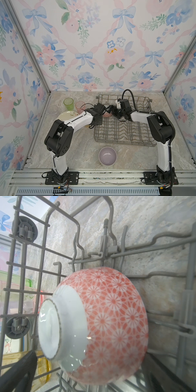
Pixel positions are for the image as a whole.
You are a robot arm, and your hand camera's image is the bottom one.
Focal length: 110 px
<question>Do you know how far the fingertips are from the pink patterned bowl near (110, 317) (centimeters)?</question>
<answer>4.6 centimeters from the fingertips.</answer>
